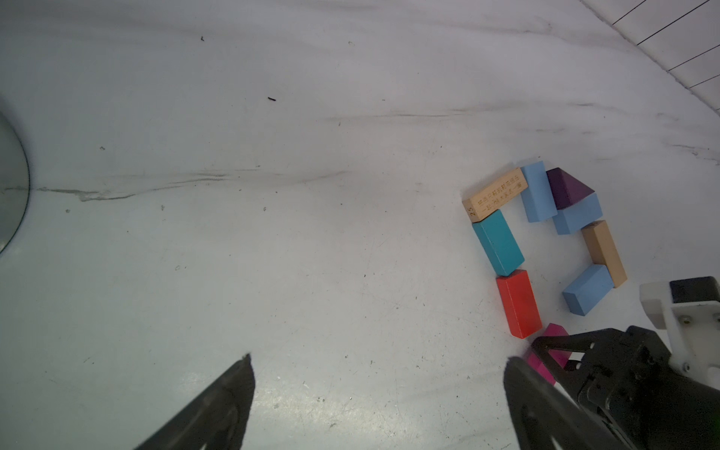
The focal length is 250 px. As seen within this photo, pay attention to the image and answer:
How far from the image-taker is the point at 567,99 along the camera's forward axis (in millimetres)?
324

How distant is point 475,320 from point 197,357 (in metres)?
0.252

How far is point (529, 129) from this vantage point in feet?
0.988

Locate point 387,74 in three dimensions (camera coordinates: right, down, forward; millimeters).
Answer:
(20, -141, 254)

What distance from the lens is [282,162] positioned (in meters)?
0.219

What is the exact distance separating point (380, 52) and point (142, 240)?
25.9 centimetres

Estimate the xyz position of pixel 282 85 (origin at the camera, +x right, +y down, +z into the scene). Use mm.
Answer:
(-75, -115, 223)

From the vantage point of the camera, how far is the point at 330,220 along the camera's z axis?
227 millimetres

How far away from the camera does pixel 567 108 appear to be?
322 mm

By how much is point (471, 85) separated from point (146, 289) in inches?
13.84

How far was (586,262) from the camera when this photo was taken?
309mm

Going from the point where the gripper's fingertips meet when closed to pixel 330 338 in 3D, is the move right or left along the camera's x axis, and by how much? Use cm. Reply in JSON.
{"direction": "left", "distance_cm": 3.2}

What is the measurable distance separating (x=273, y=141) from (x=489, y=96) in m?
0.242

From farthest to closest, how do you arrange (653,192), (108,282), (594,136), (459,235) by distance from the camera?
(653,192), (594,136), (459,235), (108,282)

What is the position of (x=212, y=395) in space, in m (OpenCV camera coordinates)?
(-0.046, 0.048, 0.075)

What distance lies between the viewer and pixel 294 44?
22.9 centimetres

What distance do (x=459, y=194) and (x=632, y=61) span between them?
360 mm

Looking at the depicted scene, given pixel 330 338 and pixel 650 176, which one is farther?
pixel 650 176

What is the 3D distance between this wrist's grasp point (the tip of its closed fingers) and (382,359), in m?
0.151

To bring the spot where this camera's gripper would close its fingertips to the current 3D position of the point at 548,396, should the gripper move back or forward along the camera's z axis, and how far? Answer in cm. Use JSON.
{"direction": "back", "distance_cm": 2.4}

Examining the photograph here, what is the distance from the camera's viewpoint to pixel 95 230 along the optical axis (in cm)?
18.0

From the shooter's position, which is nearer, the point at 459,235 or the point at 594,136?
the point at 459,235

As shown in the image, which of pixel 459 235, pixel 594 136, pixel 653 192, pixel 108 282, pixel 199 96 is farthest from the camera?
pixel 653 192

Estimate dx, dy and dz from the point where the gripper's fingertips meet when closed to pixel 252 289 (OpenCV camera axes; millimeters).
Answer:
(-93, -1, 110)

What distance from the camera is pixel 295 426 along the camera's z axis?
207 mm

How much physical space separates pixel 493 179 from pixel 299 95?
0.714 ft
